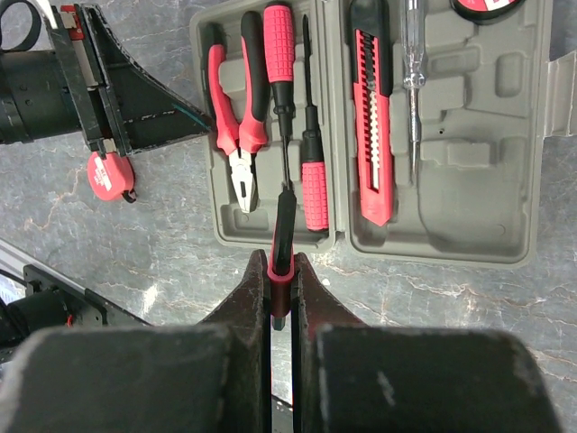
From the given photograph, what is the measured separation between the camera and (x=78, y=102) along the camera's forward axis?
232 millimetres

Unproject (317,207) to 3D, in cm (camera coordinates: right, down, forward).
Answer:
(2.4, -0.8, 27.6)

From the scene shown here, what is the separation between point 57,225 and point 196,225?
0.900 feet

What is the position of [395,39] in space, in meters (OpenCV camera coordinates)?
(0.073, -0.120, 0.236)

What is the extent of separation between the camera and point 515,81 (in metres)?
0.219

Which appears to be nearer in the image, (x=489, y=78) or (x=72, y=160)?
(x=489, y=78)

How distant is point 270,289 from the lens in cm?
10.5

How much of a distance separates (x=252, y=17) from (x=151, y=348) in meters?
0.293

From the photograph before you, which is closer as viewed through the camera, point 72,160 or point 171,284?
point 171,284

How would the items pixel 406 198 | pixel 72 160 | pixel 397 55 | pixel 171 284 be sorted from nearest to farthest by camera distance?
pixel 397 55 → pixel 406 198 → pixel 171 284 → pixel 72 160

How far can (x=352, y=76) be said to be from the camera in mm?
247

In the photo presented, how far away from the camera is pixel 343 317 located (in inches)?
3.23

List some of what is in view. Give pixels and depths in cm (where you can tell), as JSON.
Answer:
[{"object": "cutter", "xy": [370, 117], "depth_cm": 24.7}, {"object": "clear tester screwdriver", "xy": [413, 64]}]

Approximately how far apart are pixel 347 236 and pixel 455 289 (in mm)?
89

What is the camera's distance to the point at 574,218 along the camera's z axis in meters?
0.219

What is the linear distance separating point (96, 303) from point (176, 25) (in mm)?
386

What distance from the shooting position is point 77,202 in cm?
47.4

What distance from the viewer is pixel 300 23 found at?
0.863ft
